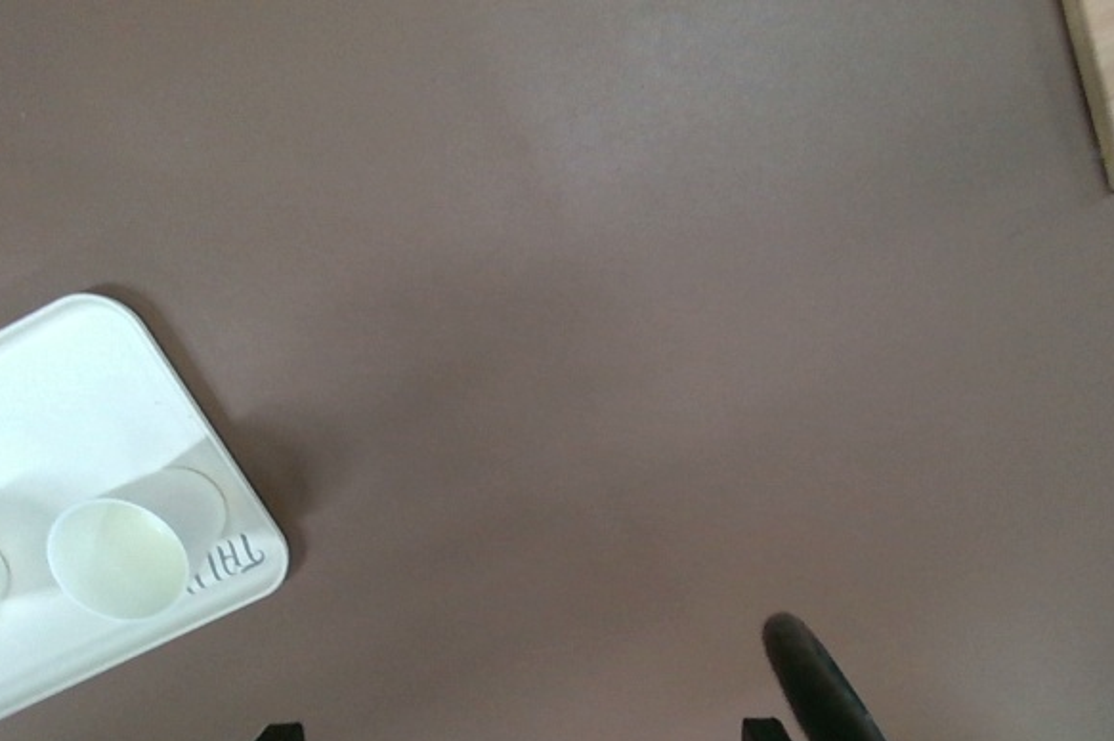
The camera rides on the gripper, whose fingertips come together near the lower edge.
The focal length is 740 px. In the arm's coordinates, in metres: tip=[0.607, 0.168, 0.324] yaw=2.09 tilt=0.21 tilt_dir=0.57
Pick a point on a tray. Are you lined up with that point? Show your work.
Tray: at (73, 405)
Going straight down, the gripper lands at: (542, 392)
Offset right in the image ≈ -0.296 m
Offset up in the image ≈ -0.001 m
Image right, in the arm's axes = (cos(yaw), sin(yaw)) = (cos(2.09), sin(2.09)) = (-0.496, 0.868)
Image up, in the arm's axes = (-sin(yaw), cos(yaw)) = (-0.868, -0.496)
Move = offset right × image right + offset up × image up = -0.296 × (-0.496, 0.868) + (-0.001) × (-0.868, -0.496) = (0.148, -0.256) m
New position = tip + move = (0.607, 0.168) + (0.148, -0.256) = (0.755, -0.088) m
Length of the move = √(0.148² + (-0.256)²) = 0.296 m
Lined up (within 0.02 m)? 0.296 ≥ 0.02, so no
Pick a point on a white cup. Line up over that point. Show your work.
White cup: at (128, 549)
Going straight down, the gripper lands at: (542, 392)
Offset right in the image ≈ -0.244 m
Offset up in the image ≈ -0.074 m
Image right, in the arm's axes = (cos(yaw), sin(yaw)) = (cos(2.09), sin(2.09)) = (-0.496, 0.868)
Image up, in the arm's axes = (-sin(yaw), cos(yaw)) = (-0.868, -0.496)
Move = offset right × image right + offset up × image up = -0.244 × (-0.496, 0.868) + (-0.074) × (-0.868, -0.496) = (0.185, -0.175) m
New position = tip + move = (0.607, 0.168) + (0.185, -0.175) = (0.792, -0.007) m
Length of the move = √(0.185² + (-0.175)²) = 0.255 m
Lined up to begin with (within 0.02 m)? 0.255 ≥ 0.02, so no
